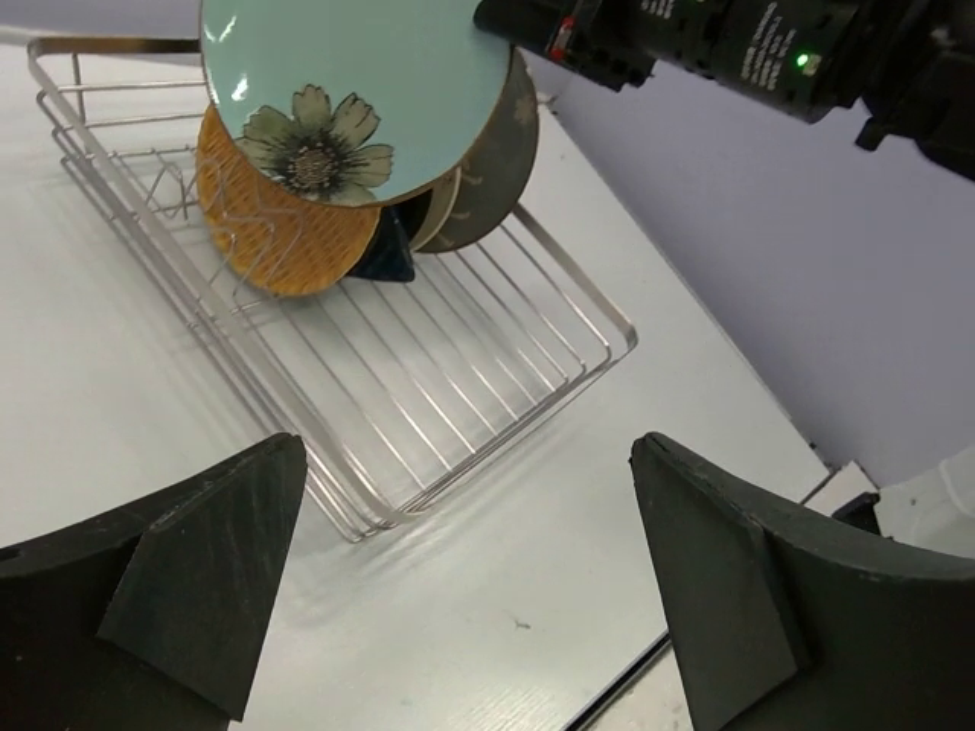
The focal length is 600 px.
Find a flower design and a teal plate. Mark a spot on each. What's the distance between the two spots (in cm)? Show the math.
Flower design: pixel (310, 151), depth ≈ 37.2 cm
Teal plate: pixel (354, 99), depth ≈ 36.6 cm
Offset in the image plane ≈ 4.2 cm
Depth offset = 37.2 − 36.6 = 0.6 cm
Distance = √(offset in the image plane² + depth offset²) = √(4.2² + 0.6²) = 4.2 cm
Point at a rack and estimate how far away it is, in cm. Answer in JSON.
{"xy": [407, 384], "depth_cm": 51.2}
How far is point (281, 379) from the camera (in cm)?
39.9
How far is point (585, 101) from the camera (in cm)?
100.5
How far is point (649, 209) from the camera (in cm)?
96.5
